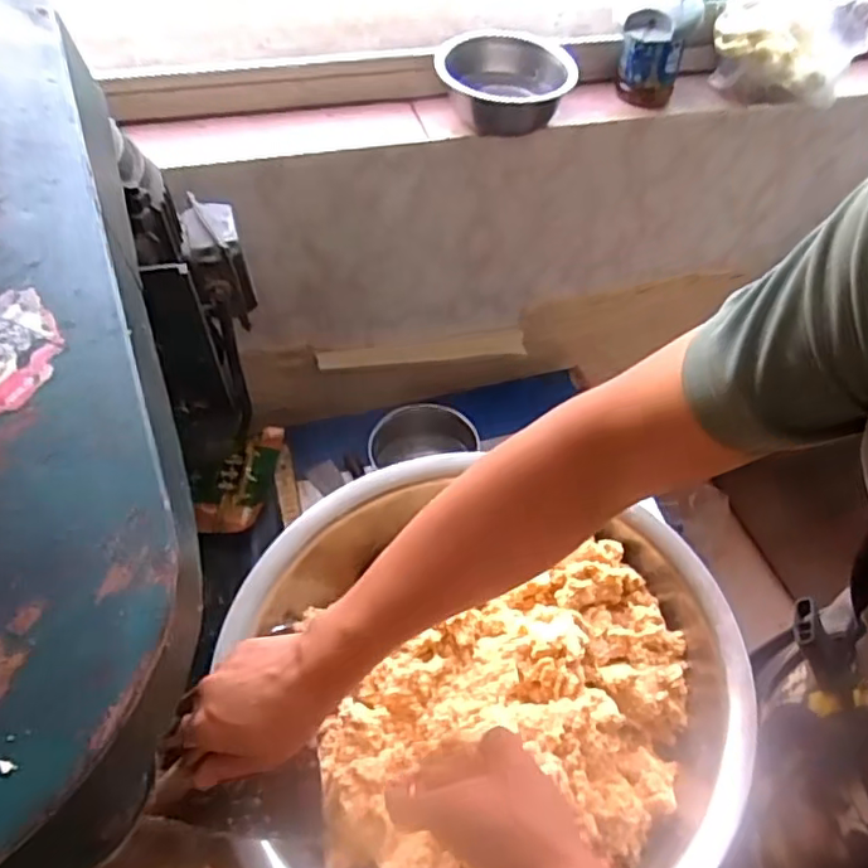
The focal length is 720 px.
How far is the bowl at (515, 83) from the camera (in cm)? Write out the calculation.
Opposite edges: (434, 69), (578, 69)
True size ~ 19.5 cm
Size in the image = 578 - 434 = 144 px
Depth = focal length * true size / size in the image = 720 * 19.5 / 144 = 97.5 cm
